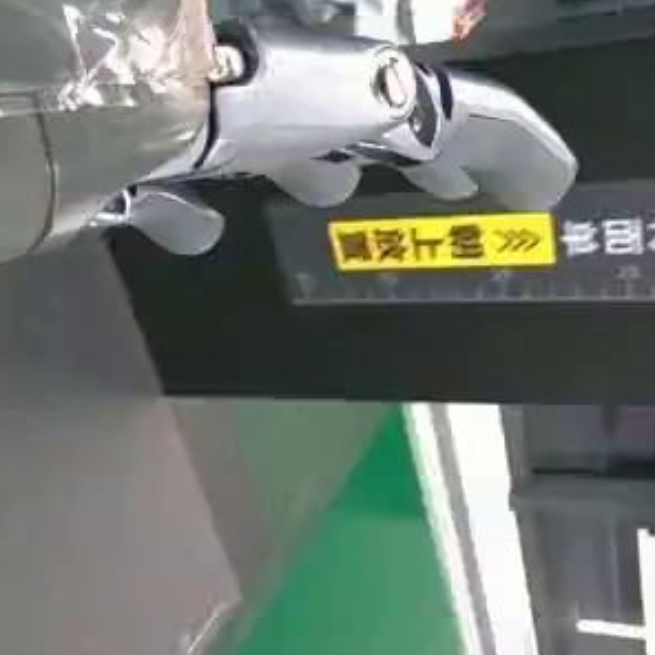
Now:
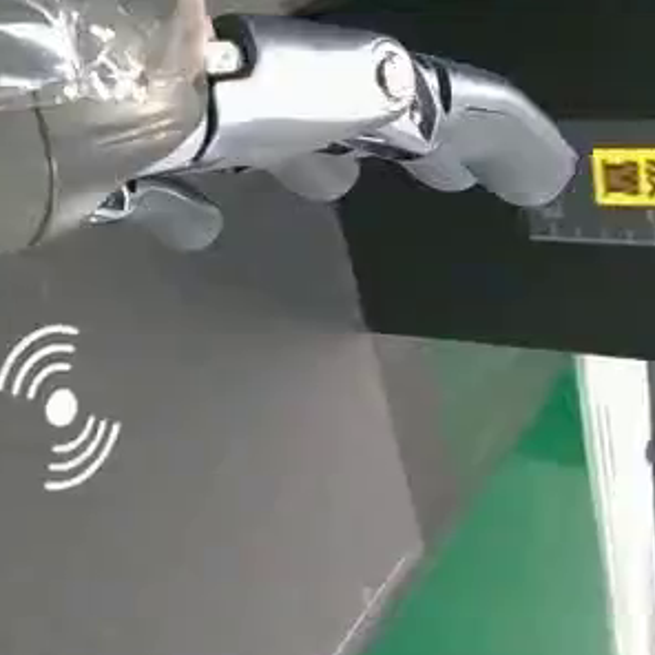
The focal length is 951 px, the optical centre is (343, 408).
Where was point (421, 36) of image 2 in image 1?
hidden
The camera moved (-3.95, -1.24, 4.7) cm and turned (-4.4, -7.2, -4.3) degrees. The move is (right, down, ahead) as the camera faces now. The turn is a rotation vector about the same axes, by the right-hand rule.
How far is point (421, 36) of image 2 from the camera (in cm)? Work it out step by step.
In image 1: hidden, so can't triangulate
Depth by eye ~ 35.1 cm
